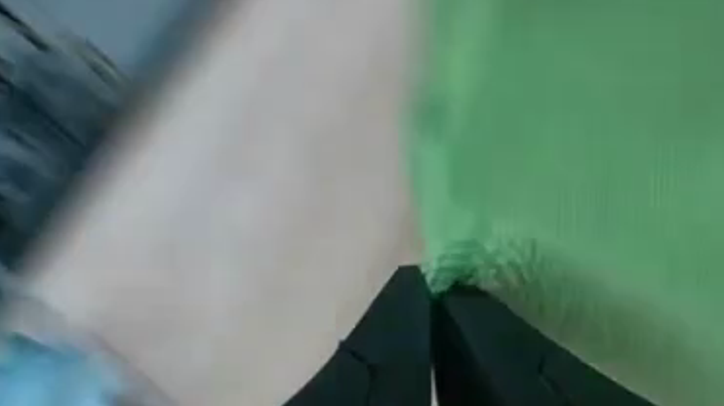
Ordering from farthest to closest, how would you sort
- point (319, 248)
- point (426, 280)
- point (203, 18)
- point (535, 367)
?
point (203, 18)
point (319, 248)
point (426, 280)
point (535, 367)

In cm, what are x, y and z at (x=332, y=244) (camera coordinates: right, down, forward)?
(-1.6, 2.2, 34.2)

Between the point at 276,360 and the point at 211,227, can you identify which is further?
the point at 211,227

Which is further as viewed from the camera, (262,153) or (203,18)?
(203,18)

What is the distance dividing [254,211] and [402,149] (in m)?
0.10

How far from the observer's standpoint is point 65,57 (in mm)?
2847

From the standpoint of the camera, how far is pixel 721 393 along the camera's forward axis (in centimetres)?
18.9

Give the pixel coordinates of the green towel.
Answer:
(469, 266)

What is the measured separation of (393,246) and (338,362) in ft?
0.82

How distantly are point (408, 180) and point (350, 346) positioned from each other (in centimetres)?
26.8

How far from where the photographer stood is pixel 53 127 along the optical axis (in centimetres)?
272.9

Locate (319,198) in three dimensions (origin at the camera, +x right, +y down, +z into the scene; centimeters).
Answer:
(-2.5, -0.3, 36.9)

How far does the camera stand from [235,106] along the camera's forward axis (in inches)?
18.63

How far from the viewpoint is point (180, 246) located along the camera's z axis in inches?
15.98

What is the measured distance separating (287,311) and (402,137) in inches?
4.61

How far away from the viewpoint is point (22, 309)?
1.487 ft

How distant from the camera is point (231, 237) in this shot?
38.7 centimetres

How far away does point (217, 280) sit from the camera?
37.0 centimetres
